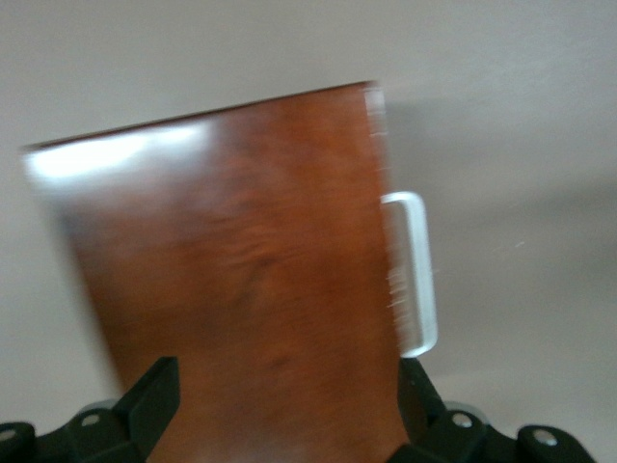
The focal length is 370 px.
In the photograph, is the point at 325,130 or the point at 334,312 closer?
the point at 325,130

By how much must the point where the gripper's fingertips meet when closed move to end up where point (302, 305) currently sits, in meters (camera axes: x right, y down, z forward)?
(0.003, -0.007, 0.134)

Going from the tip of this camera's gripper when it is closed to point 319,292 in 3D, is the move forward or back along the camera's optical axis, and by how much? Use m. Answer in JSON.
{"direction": "forward", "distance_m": 0.132}

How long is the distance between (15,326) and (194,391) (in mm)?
408

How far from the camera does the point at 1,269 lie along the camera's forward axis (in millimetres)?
528

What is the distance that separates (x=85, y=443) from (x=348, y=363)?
0.24 meters

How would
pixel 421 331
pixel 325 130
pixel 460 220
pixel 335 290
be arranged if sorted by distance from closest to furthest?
pixel 325 130
pixel 335 290
pixel 460 220
pixel 421 331

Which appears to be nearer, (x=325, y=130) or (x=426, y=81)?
(x=325, y=130)

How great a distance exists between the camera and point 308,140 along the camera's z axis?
26.6 centimetres

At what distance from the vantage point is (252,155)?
270mm

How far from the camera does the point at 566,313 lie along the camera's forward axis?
53.0 cm

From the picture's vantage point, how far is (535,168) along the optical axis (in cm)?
48.1

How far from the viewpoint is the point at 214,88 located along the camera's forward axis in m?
0.46

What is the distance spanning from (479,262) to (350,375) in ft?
0.96

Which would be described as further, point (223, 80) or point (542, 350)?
point (542, 350)

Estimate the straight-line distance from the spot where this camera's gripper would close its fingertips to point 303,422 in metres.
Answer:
0.19

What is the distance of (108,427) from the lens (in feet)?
0.33

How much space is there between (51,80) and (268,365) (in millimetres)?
445

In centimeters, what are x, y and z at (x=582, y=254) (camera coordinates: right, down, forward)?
(37.2, 2.5, 50.8)

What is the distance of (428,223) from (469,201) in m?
0.06

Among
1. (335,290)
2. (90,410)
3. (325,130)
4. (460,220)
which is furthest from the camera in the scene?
(460,220)

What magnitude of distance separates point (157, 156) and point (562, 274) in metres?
0.53

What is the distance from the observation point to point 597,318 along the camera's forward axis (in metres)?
0.53

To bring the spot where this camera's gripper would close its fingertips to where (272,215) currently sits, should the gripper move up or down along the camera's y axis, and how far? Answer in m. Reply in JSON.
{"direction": "up", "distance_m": 0.077}

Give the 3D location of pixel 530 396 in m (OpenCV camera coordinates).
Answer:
(0.335, 0.246, 0.565)

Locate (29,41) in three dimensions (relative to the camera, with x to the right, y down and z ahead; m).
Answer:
(-0.344, -0.236, 0.453)

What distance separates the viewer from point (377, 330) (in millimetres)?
303
